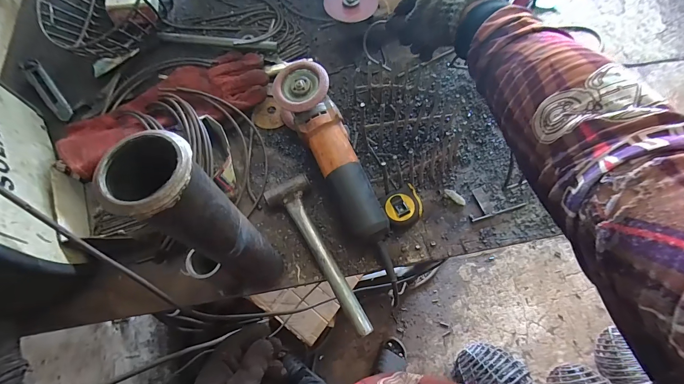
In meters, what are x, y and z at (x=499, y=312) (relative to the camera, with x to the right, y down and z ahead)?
(0.632, 0.484, 1.246)

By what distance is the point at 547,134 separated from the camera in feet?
0.83

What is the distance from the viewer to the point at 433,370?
1.16m

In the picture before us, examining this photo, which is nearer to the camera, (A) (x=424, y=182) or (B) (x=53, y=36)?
(A) (x=424, y=182)

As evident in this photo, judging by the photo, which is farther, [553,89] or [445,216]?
[445,216]

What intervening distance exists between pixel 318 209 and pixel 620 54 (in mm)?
2050

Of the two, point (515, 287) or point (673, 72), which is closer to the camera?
point (515, 287)

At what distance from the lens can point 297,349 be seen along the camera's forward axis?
3.896 feet

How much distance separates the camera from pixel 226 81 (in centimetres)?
52.4

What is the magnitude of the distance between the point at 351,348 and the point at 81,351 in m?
0.85

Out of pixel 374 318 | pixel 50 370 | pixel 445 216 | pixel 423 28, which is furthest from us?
pixel 374 318

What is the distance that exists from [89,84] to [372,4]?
1.708ft

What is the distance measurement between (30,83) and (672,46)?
104.11 inches

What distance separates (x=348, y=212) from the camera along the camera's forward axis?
17.14 inches

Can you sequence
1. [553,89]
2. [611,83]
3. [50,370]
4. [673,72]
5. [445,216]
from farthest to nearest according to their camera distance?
1. [673,72]
2. [50,370]
3. [445,216]
4. [553,89]
5. [611,83]

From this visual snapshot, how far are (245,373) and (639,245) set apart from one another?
1.171 feet

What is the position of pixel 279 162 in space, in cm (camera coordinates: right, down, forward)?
(-10.3, -4.8, 51.7)

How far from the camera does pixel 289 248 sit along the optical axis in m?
0.46

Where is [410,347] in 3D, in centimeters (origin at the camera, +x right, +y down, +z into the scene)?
(26.3, 59.7, 119.6)

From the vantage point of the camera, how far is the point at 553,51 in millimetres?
266

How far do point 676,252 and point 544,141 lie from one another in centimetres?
12.1

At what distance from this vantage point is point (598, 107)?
9.03 inches

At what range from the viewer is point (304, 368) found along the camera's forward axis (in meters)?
1.16
